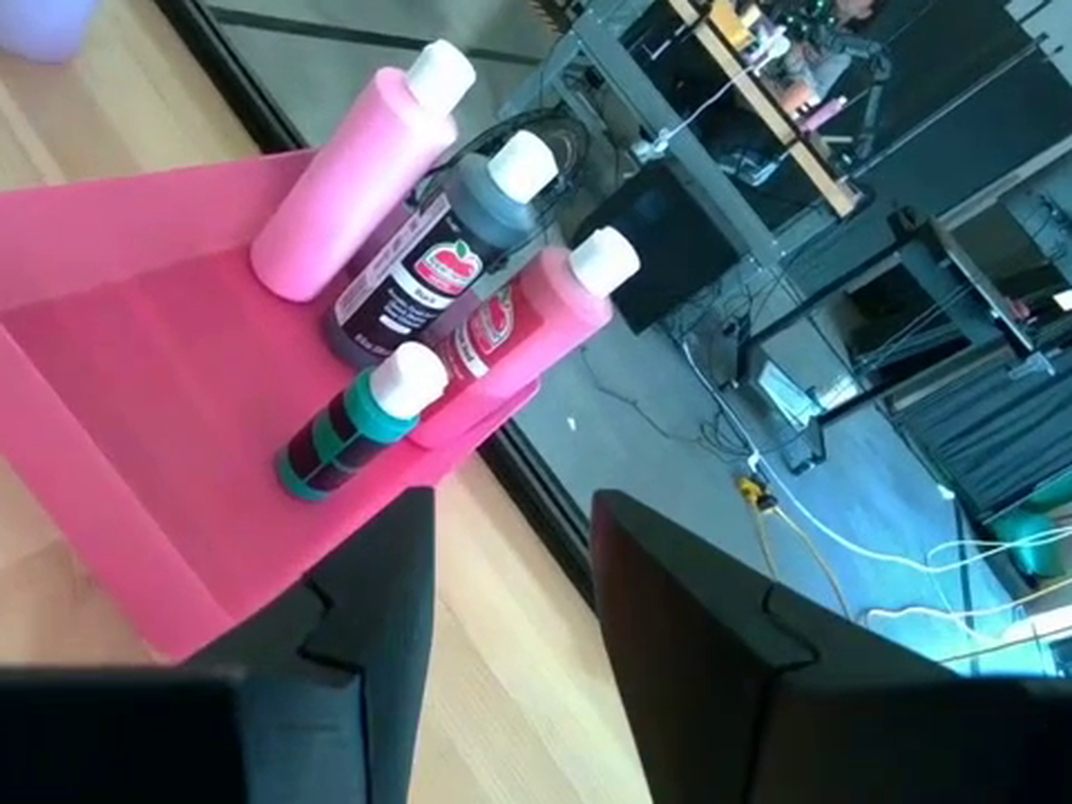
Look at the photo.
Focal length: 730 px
Say the pink tray at (135,369) is blown leftward. Does it drift toward the middle or the edge of the image?
the edge
Would cropping away the right half of this picture keep the part of the pink tray at (135,369) in view?
yes
